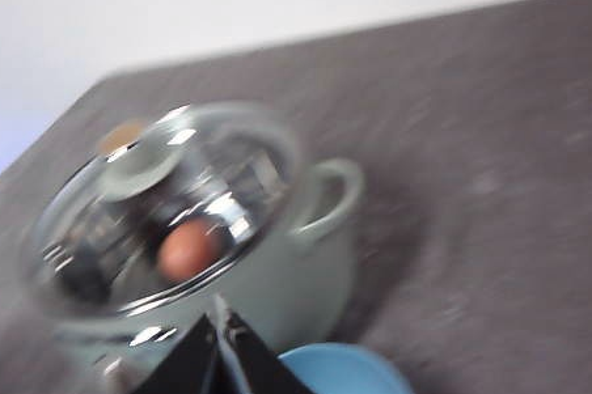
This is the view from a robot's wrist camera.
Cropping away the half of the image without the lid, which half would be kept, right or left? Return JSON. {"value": "left"}
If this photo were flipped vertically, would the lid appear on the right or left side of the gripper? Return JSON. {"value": "left"}
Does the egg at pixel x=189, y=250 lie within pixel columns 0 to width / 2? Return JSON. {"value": "yes"}
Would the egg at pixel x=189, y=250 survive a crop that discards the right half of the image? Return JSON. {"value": "yes"}
